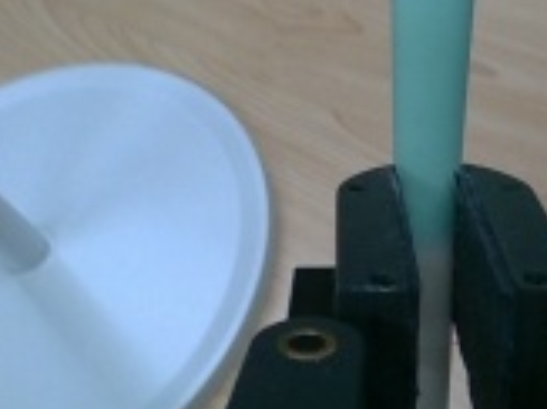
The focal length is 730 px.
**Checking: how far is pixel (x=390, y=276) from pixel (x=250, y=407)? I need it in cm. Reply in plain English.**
The distance from pixel (x=390, y=276) to pixel (x=250, y=407) is 2.2 centimeters.

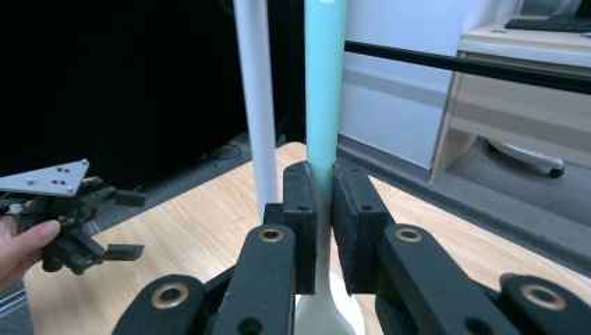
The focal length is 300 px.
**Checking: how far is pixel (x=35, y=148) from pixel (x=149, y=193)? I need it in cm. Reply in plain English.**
The distance from pixel (x=35, y=148) to pixel (x=149, y=193) is 52.3 centimeters.

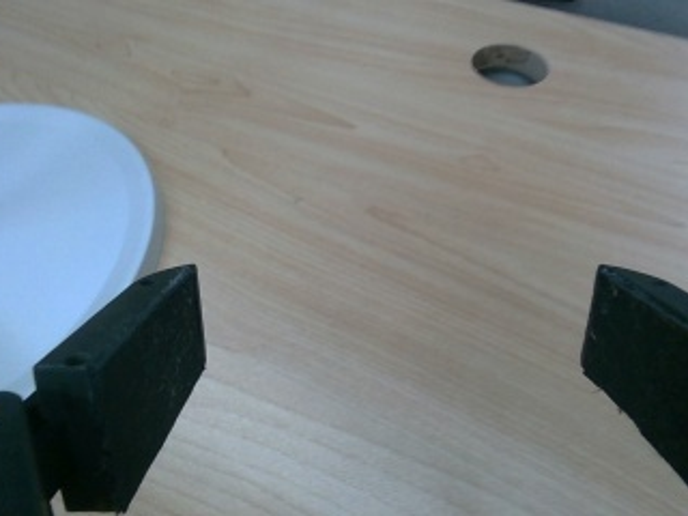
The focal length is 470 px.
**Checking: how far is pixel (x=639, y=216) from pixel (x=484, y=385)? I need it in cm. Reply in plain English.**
The distance from pixel (x=639, y=216) to pixel (x=484, y=385) is 12.4 centimeters.

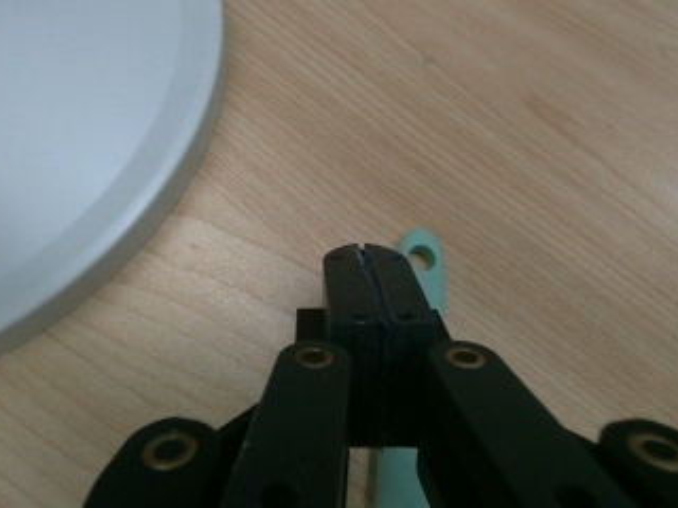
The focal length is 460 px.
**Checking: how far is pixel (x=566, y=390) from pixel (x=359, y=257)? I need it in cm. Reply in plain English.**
The distance from pixel (x=566, y=390) to pixel (x=359, y=257) is 7.1 centimeters.

